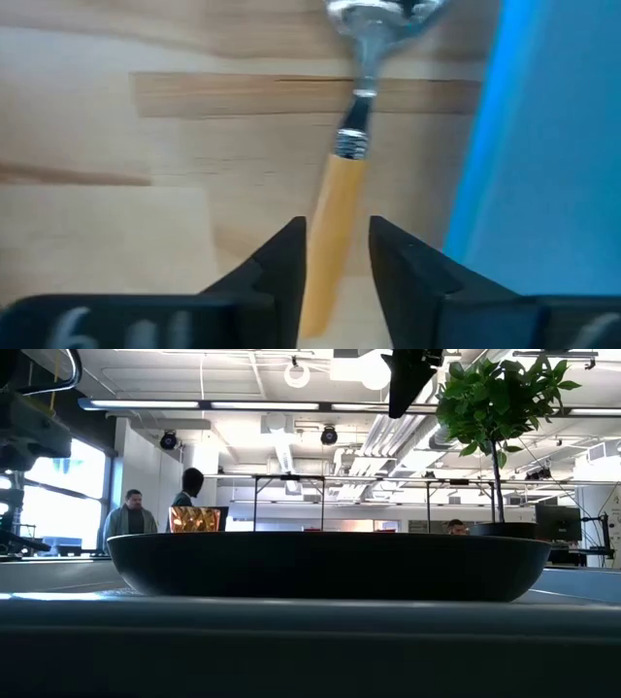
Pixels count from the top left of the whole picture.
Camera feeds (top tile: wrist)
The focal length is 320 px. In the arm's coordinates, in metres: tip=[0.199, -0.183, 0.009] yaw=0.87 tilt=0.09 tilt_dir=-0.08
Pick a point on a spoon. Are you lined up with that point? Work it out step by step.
Spoon: at (339, 184)
Where the gripper would land: (335, 205)
Error right in the image ≈ 0.001 m
Error up in the image ≈ 0.010 m
Image right, in the arm's axes = (cos(yaw), sin(yaw)) = (cos(0.87), sin(0.87)) = (0.645, 0.764)
Image up, in the arm's axes = (-sin(yaw), cos(yaw)) = (-0.764, 0.645)
Move = error right × image right + error up × image up = 0.001 × (0.645, 0.764) + 0.010 × (-0.764, 0.645) = (-0.007, 0.007) m
Goal = tip + move = (0.199, -0.183) + (-0.007, 0.007) = (0.192, -0.176) m
Distance to move = √((-0.007)² + 0.007²) = 0.010 m
Lined up (within 0.02 m)? 0.010 < 0.02, so yes
